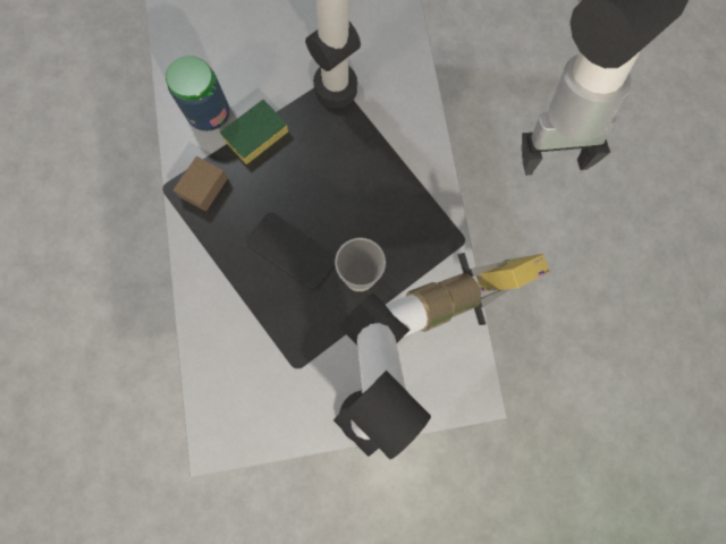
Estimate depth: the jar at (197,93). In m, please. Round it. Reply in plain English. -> The distance from the camera to the jar at (197,93) is 0.92 m.
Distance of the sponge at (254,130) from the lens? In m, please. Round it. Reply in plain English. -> The camera is separated from the sponge at (254,130) by 1.01 m.
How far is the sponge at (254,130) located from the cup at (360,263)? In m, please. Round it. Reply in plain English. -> The cup at (360,263) lies at a distance from the sponge at (254,130) of about 0.31 m.
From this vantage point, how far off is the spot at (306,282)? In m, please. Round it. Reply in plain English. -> From the lens, the spot at (306,282) is about 0.98 m away.
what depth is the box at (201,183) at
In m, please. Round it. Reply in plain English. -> Seen from the camera, the box at (201,183) lies at a depth of 0.98 m.
